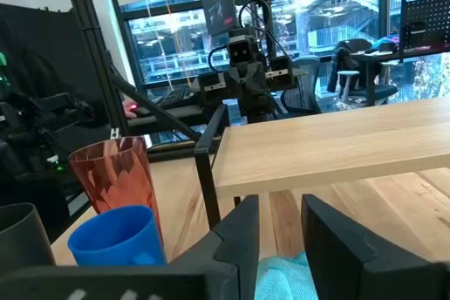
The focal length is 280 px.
Determine which of the black cup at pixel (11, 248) and the blue mug is farther from the gripper's fingertips and name it. Answer: the black cup
If the gripper stays put, does the light-blue cloth at pixel (284, 288) need to shift left to align with it? Answer: yes
i'm wondering: would 20 cm forward take the fingertips past the light-blue cloth at pixel (284, 288)? Answer: yes
Retreating from the light-blue cloth at pixel (284, 288): gripper down or up in the image? Answer: up
